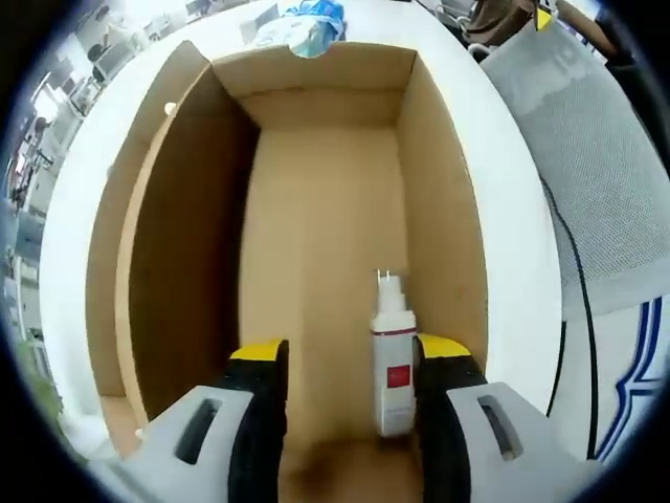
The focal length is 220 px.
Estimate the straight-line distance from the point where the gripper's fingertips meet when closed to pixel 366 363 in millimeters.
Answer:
45

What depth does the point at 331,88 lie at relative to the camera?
0.14m

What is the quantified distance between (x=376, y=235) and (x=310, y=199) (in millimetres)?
58

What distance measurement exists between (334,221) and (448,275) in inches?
3.65

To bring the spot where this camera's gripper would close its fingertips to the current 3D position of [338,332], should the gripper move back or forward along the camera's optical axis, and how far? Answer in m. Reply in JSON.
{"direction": "forward", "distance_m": 0.023}

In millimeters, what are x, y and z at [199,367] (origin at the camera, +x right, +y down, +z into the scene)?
(-90, 78, 100)

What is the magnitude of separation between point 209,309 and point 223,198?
0.08 metres

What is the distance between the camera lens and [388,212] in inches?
6.67

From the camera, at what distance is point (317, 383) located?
0.14 meters

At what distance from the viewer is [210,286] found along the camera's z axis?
12.9 cm

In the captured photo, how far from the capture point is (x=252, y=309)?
149mm

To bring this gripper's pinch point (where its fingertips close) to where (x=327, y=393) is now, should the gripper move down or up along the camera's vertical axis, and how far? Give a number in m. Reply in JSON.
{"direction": "down", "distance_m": 0.061}

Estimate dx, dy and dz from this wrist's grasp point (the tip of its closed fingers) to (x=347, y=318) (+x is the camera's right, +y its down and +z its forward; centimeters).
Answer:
(0.5, 0.3, 2.6)

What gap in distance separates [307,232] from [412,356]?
0.11m

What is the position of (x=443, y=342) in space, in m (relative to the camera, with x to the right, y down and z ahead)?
(0.049, 0.049, 0.094)

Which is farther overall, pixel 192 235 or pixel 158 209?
pixel 192 235

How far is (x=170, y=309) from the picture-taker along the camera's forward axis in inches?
3.46

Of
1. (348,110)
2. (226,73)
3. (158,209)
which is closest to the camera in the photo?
(158,209)

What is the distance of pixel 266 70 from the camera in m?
0.12

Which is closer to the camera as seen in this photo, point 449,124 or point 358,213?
point 449,124

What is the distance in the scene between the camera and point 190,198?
11.1 cm

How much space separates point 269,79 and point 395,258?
0.17 metres

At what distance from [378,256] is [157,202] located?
14.8 cm

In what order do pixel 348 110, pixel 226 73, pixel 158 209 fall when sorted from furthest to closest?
pixel 348 110
pixel 226 73
pixel 158 209

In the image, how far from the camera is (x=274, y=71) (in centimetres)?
12.1

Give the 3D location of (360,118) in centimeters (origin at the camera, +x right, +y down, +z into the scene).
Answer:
(1.5, -11.3, 18.0)

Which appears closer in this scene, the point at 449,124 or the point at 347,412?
the point at 449,124
